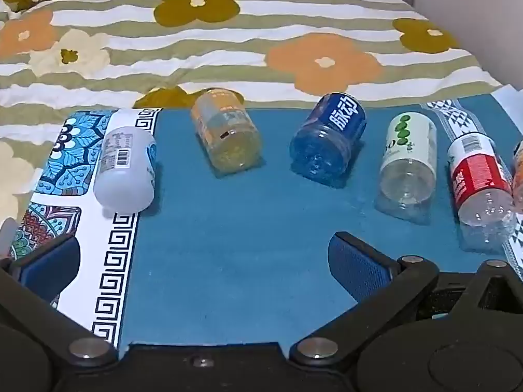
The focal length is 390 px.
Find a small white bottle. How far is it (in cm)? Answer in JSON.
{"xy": [123, 181], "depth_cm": 35.1}
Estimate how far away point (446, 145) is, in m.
0.419
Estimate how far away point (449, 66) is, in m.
0.810
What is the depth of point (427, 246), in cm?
32.5
